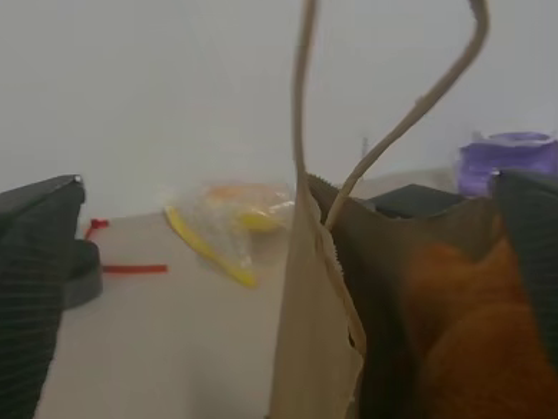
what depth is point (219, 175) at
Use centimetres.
around 66.6 cm
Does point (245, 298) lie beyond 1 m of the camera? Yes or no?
no
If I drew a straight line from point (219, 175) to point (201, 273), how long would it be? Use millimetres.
around 191 mm
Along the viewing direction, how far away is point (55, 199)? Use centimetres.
around 8.6 cm
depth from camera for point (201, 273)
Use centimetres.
around 50.2 cm
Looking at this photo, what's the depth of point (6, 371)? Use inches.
around 2.7 in
